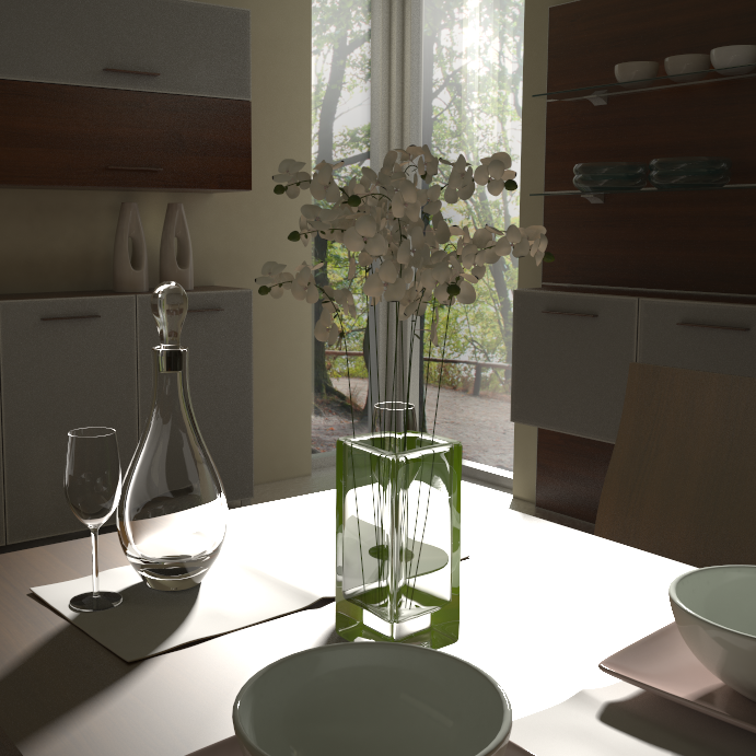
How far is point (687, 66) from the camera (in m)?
3.563
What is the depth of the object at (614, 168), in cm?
386.6
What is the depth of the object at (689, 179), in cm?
359.1
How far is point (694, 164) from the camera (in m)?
3.552
